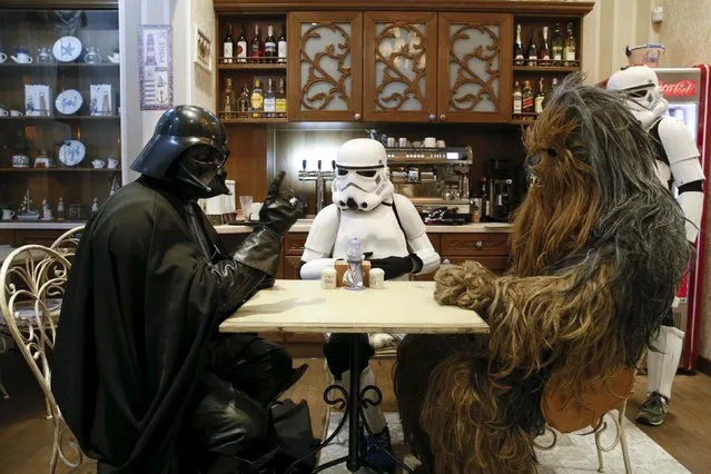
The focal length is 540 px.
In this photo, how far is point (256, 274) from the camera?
4.75 ft

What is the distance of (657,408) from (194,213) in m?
2.32

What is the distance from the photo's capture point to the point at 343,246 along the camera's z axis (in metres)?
2.29

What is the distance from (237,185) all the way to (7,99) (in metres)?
1.83

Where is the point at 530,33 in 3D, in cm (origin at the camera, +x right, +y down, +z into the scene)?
(131, -152, 409)

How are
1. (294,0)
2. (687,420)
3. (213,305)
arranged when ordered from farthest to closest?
1. (294,0)
2. (687,420)
3. (213,305)

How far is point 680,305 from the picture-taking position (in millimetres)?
3125

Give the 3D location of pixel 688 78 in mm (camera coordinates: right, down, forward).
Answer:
(1909, -910, 3125)

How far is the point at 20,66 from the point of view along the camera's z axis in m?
3.99

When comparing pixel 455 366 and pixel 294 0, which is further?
pixel 294 0

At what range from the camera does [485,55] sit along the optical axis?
3.83 meters

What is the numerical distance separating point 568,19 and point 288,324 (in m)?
3.69

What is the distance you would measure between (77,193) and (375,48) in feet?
8.08

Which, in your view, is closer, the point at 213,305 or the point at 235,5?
the point at 213,305

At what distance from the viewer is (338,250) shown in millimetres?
2305

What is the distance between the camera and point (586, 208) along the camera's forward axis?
1.45 metres

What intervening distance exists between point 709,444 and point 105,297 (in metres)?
2.53

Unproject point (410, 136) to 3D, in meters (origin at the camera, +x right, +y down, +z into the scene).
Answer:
(0.43, -0.79, 4.26)

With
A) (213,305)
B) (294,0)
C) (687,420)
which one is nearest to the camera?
(213,305)

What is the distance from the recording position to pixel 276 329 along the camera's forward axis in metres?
1.31

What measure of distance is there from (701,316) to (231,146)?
3325 mm

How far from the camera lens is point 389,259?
2.23 m

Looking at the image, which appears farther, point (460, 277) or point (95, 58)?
point (95, 58)
